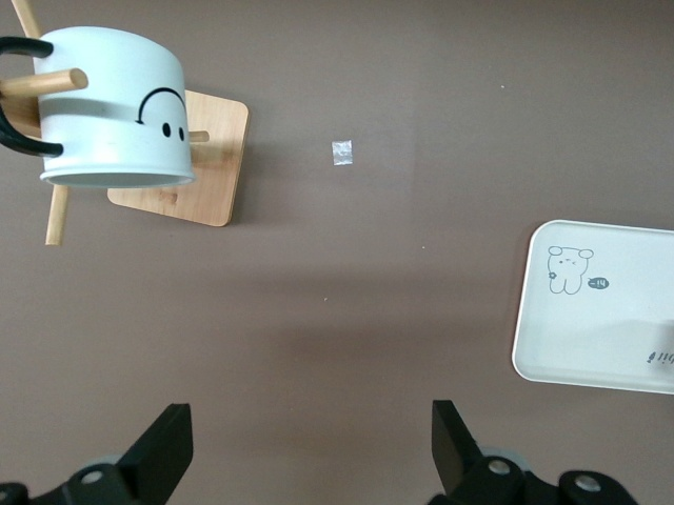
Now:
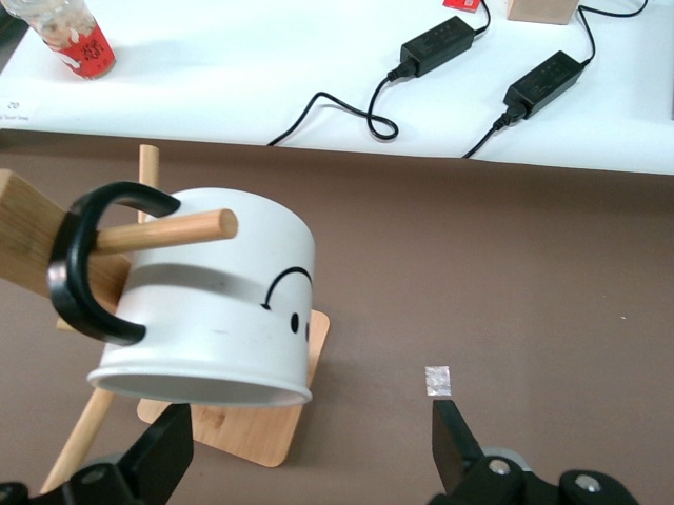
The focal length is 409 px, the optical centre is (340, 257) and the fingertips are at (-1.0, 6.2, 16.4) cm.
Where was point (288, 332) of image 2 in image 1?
[161, 137]
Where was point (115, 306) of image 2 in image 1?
[39, 129]
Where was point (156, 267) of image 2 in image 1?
[54, 101]
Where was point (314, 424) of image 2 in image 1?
[248, 193]
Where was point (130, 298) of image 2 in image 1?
[45, 124]
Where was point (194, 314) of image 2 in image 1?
[90, 133]
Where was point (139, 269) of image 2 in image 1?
[44, 102]
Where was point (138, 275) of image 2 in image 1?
[44, 106]
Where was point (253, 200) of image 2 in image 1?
[110, 36]
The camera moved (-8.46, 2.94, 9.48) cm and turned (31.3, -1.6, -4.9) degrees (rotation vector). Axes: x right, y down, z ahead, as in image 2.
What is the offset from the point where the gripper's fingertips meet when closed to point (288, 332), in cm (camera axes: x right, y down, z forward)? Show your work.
Same point in image 1: (161, 137)
Lens distortion: small
Without the rotation = (161, 137) rotated by (-31.3, 1.6, 4.9) degrees = (178, 352)
Parallax in x = 178 - 288 = -110 px
Pixels from centre = 178 - 340 = -162 px
Depth = (focal length × move right - pixels from centre × move ahead) / parallax = (409 × (-8.46) - (-162) × 9.48) / (-110) = (-3460.14 - (-1535.76)) / (-110) = -1924.38 / (-110) = 17.5 cm
Right of the camera = (x - centre x) × depth / focal length = (288 - 340) × 17.5 / 409 = -2.2 cm
Down from the camera = (y - centre y) × depth / focal length = (332 - 257) × 17.5 / 409 = 3.2 cm
From the fingertips = (right, down, depth) - fingertips = (-2.2, 3.2, 17.5) - (-1.0, 6.2, 16.4) = (-1.2, -3.0, 1.1) cm
Between the fingers? no
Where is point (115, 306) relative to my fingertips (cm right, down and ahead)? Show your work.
Same point in image 1: (39, 129)
Lens distortion: small
Without the rotation = (39, 129) rotated by (-31.3, 1.6, 4.9) degrees = (67, 334)
Parallax in x = 67 - 115 = -48 px
Pixels from centre = 67 - 340 = -273 px
Depth = (focal length × move right - pixels from centre × move ahead) / parallax = (409 × (-8.46) - (-273) × 9.48) / (-48) = (-3460.14 - (-2588.04)) / (-48) = -872.1 / (-48) = 18.2 cm
Right of the camera = (x - centre x) × depth / focal length = (115 - 340) × 18.2 / 409 = -10.0 cm
Down from the camera = (y - centre y) × depth / focal length = (306 - 257) × 18.2 / 409 = 2.2 cm
From the fingertips = (right, down, depth) - fingertips = (-10.0, 2.2, 18.2) - (-1.0, 6.2, 16.4) = (-9.0, -4.0, 1.8) cm
Between the fingers? no
